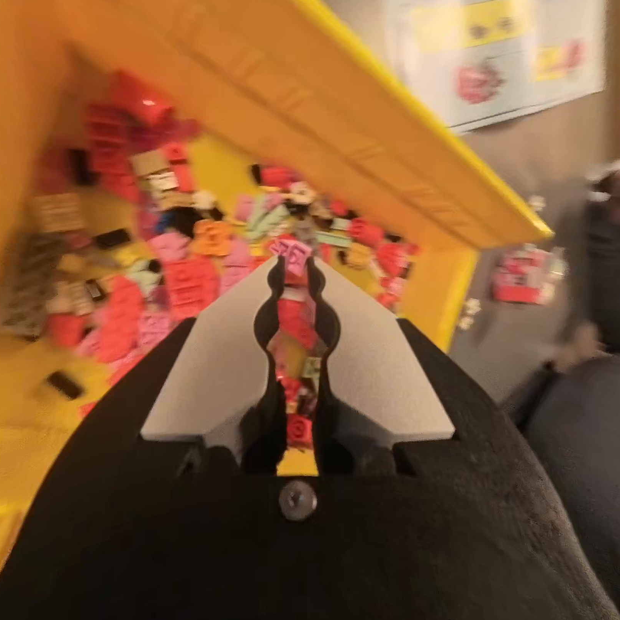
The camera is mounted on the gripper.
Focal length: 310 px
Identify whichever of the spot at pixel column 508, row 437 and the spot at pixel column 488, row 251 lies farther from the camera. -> the spot at pixel column 488, row 251
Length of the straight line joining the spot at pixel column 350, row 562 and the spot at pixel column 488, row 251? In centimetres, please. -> approximately 37.9 cm
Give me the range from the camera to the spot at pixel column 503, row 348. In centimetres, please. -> approximately 41.1 cm
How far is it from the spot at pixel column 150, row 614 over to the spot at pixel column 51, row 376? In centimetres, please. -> approximately 15.7 cm
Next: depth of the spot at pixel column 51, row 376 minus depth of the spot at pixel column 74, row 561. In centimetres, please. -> approximately 10.9 cm
